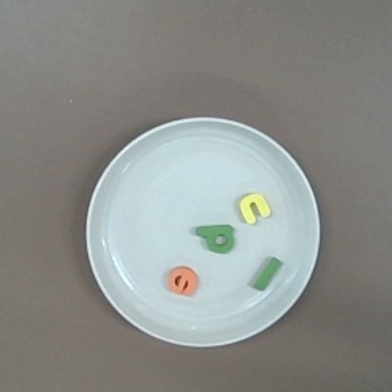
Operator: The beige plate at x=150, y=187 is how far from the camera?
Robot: It's 21.3 in away.
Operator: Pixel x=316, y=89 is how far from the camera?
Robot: It's 21.3 in away.
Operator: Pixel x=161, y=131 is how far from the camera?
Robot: It's 20.5 in away.
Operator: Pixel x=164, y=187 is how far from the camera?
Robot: It's 21.3 in away.
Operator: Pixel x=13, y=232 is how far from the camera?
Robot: It's 21.6 in away.
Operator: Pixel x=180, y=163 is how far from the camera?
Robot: It's 21.2 in away.
